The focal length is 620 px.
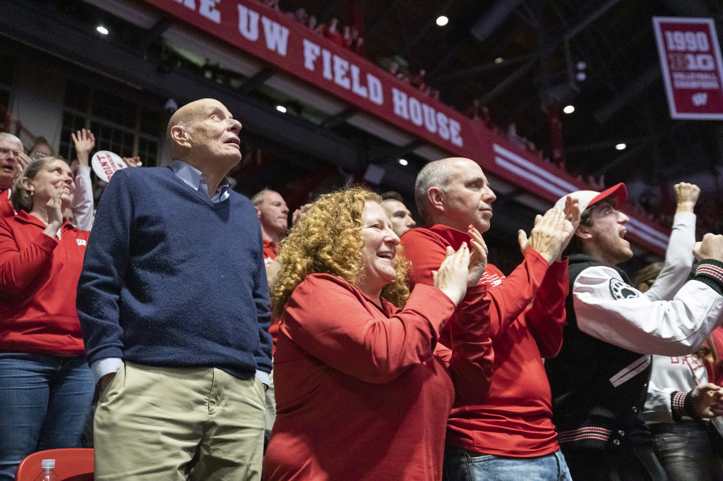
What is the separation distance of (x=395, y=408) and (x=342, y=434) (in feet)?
0.40

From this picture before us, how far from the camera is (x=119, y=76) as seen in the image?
4785 millimetres

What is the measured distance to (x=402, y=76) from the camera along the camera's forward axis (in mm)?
7316

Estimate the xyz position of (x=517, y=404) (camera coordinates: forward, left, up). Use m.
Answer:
(1.56, -0.39, -0.41)

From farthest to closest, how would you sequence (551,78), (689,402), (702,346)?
(551,78)
(702,346)
(689,402)

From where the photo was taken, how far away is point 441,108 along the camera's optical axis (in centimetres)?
700

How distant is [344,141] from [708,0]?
7718mm

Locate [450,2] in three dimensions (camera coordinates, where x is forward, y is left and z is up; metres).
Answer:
(10.62, -1.53, 4.08)

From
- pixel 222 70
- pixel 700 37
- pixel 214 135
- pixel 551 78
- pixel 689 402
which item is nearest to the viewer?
pixel 214 135

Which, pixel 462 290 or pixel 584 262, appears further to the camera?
pixel 584 262

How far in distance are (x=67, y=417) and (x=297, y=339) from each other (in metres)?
1.21

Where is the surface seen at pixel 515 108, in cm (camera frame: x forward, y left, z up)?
(1307, -323, 279)

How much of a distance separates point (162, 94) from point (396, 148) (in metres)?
2.67

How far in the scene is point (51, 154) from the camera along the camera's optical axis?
150 inches

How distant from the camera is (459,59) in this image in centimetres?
1187

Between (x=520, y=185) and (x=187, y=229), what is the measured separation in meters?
6.89

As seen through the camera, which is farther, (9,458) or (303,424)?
(9,458)

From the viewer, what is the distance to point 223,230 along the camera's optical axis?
1.71 meters

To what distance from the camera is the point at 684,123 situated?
46.6 feet

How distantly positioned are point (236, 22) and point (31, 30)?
1.40m

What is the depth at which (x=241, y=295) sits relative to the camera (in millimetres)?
1665

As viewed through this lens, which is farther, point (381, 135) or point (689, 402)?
point (381, 135)

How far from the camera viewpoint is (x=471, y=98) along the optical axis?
12.5 metres
